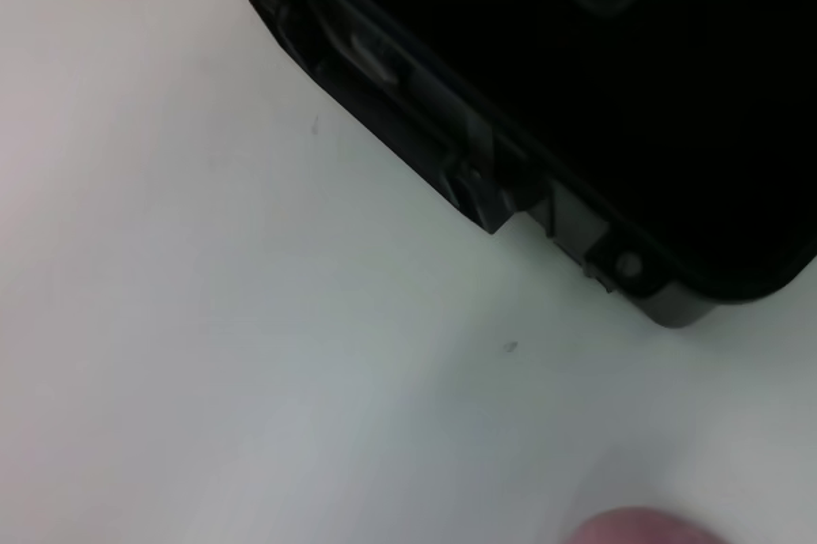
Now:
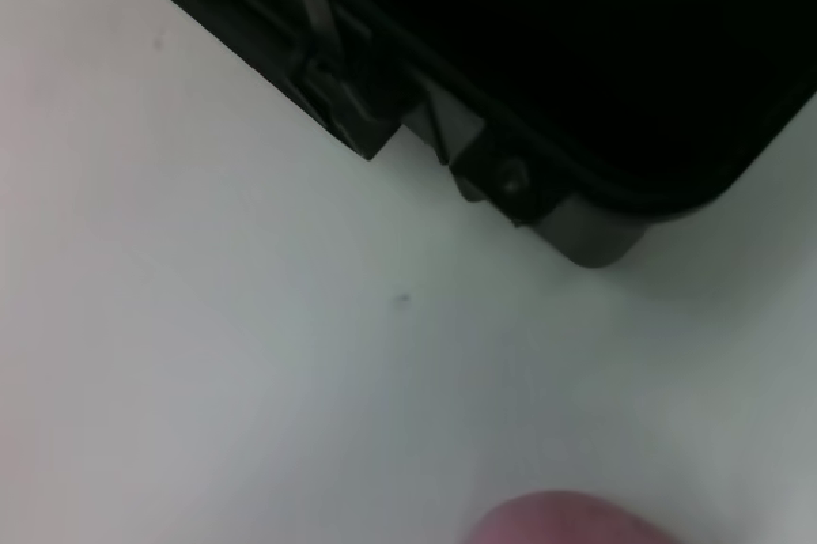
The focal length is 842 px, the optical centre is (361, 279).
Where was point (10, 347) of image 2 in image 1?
[186, 369]
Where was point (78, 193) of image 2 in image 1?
[246, 248]
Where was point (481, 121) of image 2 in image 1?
[607, 224]
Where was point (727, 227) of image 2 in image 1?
[782, 302]
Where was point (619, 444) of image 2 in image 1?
[688, 474]
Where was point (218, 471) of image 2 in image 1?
[354, 479]
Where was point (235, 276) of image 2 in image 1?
[372, 321]
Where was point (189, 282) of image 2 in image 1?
[334, 324]
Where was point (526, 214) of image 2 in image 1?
[639, 292]
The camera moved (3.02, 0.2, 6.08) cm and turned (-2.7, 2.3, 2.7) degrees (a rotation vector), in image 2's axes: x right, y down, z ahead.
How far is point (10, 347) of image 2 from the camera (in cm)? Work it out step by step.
Match in image 1: (186, 369)
Lens distortion: small
Corrected for the turn = (186, 369) rotated by (2.7, -2.3, -2.7) degrees = (155, 339)
Disparity in x = 155 − 10 = 145 px
Pixels from centre = 155 − 361 = -206 px
Depth = (focal length × move right − pixels from centre × move ahead) / disparity = (842 × 3.02 − (-206) × 6.08) / 145 = (2542.84 − (-1252.48)) / 145 = 3795.32 / 145 = 26.2 cm
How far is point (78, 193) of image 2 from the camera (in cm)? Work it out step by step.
Match in image 1: (246, 248)
Lens distortion: small
Corrected for the turn = (246, 248) rotated by (2.7, -2.3, -2.7) degrees = (209, 214)
Disparity in x = 209 − 78 = 131 px
Pixels from centre = 209 − 361 = -152 px
Depth = (focal length × move right − pixels from centre × move ahead) / disparity = (842 × 3.02 − (-152) × 6.08) / 131 = (2542.84 − (-924.16)) / 131 = 3467 / 131 = 26.5 cm
